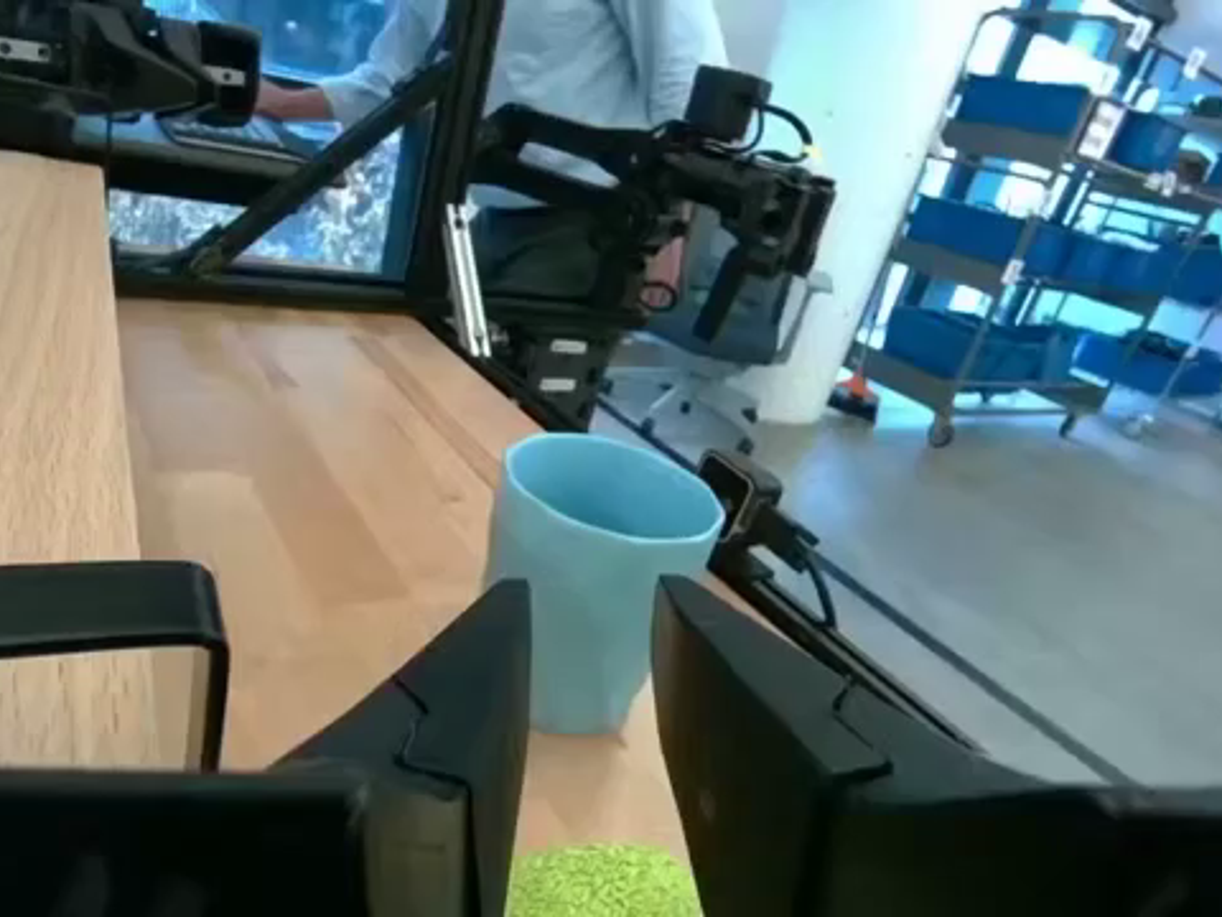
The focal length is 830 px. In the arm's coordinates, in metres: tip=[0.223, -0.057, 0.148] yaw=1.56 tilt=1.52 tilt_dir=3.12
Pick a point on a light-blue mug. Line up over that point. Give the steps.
Light-blue mug: pixel (612, 543)
Where the gripper would land: below the picture
Offset right in the picture ≈ 0.039 m
Offset up in the picture ≈ 0.162 m
Picture right, in the arm's axes = (cos(yaw), sin(yaw)) = (cos(1.56), sin(1.56)) = (0.011, 1.000)
Picture up, in the arm's axes = (-sin(yaw), cos(yaw)) = (-1.000, 0.011)
Move = offset right × picture right + offset up × picture up = 0.039 × (0.011, 1.000) + 0.162 × (-1.000, 0.011) = (-0.162, 0.041) m
Goal = tip + move = (0.223, -0.057) + (-0.162, 0.041) = (0.061, -0.016) m
Length of the move = √((-0.162)² + 0.041²) = 0.167 m
Lined up to begin with (within 0.02 m)? 0.167 ≥ 0.02, so no
